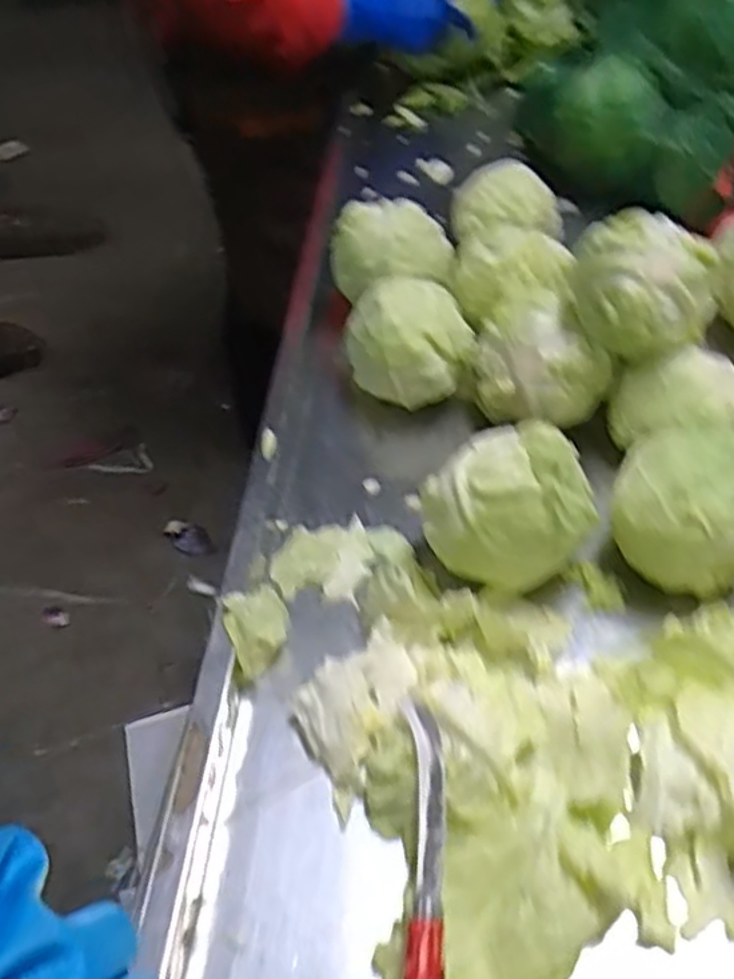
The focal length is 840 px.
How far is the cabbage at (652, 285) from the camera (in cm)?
67.3
